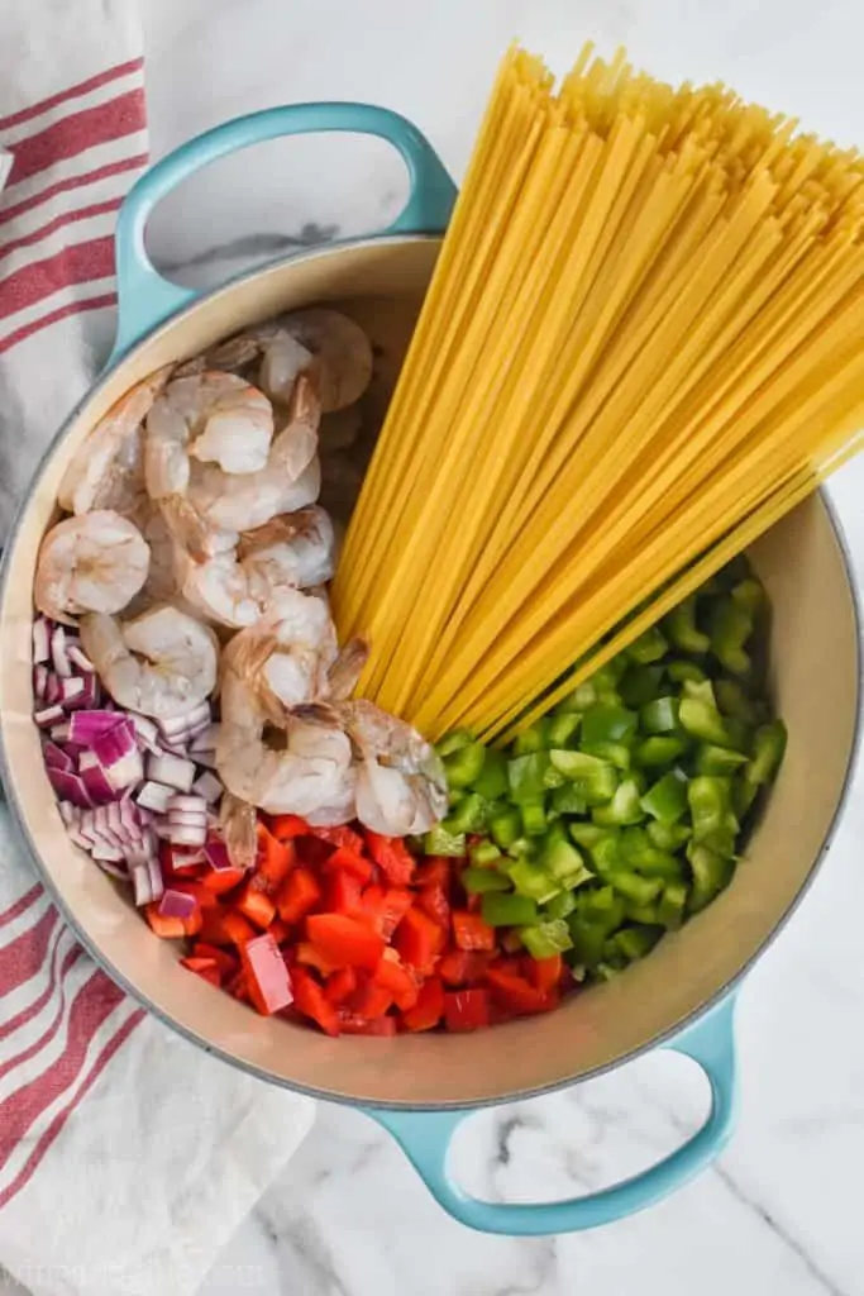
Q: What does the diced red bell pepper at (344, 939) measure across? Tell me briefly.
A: My estimate is 16 mm.
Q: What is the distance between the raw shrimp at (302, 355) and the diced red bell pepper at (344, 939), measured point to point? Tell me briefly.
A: 189 mm
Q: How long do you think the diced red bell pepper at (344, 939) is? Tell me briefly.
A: I make the diced red bell pepper at (344, 939) about 26 mm.
